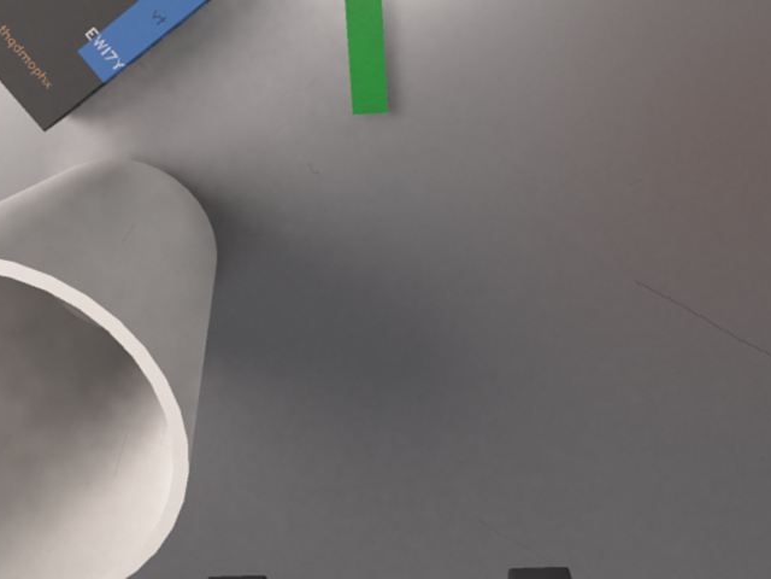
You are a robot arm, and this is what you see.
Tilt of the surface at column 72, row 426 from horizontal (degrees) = 83°
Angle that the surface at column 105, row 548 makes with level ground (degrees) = 84°
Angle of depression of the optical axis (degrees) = 67°
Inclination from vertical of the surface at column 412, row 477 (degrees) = 90°
